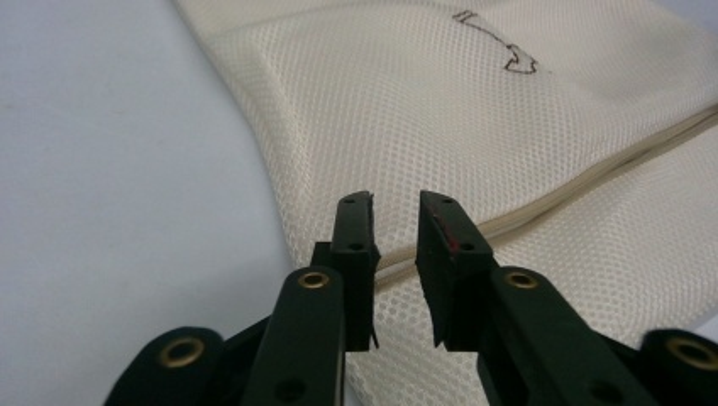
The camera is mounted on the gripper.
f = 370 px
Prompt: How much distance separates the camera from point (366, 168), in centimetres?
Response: roughly 18.4 cm

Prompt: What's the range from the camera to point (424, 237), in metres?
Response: roughly 0.102 m

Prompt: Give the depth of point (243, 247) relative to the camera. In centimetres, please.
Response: roughly 17.1 cm

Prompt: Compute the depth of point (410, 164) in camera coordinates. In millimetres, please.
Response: roughly 187 mm

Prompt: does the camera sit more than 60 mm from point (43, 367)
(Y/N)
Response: Y

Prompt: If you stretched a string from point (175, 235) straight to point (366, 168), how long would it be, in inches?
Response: roughly 3.8 in

